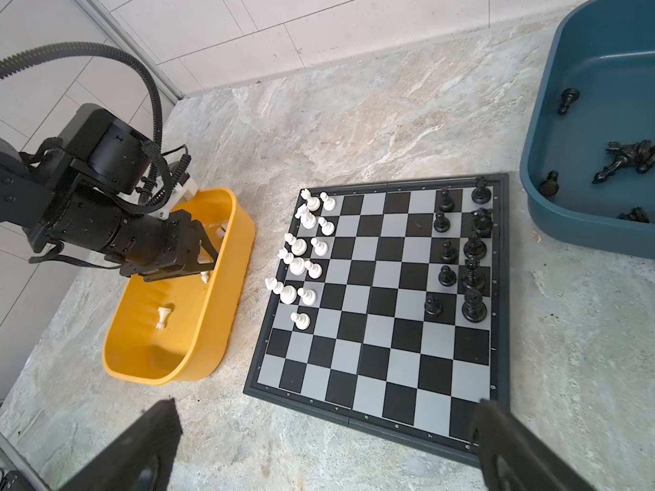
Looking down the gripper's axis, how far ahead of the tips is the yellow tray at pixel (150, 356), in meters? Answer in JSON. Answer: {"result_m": 0.271}
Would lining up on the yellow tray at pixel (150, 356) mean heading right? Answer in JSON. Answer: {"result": false}
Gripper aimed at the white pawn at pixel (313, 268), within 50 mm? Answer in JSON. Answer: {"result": false}
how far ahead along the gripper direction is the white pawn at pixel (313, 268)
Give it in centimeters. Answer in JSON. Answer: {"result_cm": 24.9}
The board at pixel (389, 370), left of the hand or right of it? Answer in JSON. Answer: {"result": "right"}
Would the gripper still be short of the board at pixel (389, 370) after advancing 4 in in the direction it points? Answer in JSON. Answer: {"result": true}
